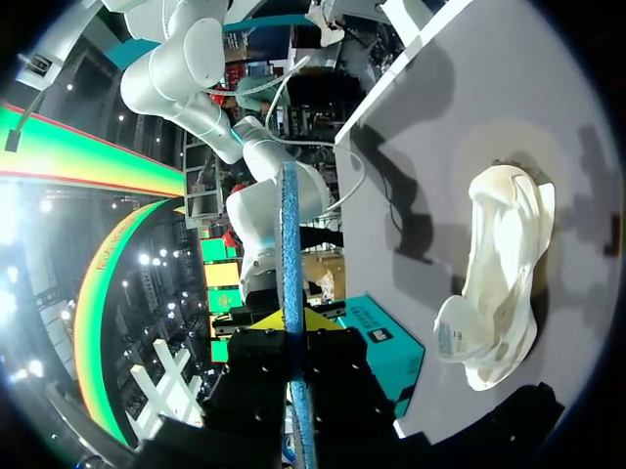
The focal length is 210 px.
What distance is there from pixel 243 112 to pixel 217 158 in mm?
635

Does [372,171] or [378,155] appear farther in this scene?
[372,171]

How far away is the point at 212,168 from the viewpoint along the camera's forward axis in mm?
2107

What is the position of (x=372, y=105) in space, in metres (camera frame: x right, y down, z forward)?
(0.188, -0.366, 0.484)

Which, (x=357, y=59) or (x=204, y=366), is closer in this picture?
(x=357, y=59)

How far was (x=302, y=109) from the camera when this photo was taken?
2.21 meters

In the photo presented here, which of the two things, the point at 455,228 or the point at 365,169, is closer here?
the point at 455,228

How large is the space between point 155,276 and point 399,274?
6.00 metres

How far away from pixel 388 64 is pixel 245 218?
173.0 centimetres

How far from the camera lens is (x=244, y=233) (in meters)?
0.33

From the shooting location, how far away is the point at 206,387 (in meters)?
4.87

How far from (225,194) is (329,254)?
2.17m

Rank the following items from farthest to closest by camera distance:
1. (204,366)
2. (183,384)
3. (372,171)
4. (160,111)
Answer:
(204,366)
(183,384)
(372,171)
(160,111)

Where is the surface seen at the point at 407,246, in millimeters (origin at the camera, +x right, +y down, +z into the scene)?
(234, 30, 438)

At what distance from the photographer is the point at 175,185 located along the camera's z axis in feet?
15.92

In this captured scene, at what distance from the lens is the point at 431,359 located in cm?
32.6

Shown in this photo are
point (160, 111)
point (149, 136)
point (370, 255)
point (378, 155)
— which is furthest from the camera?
point (149, 136)

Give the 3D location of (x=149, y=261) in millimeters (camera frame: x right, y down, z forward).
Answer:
(-4142, 728, 4298)

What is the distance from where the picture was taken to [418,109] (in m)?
0.31

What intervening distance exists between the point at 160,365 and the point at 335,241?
5.66m

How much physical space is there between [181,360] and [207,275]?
2974 mm

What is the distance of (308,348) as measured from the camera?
0.07 meters

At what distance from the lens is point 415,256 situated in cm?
40.9
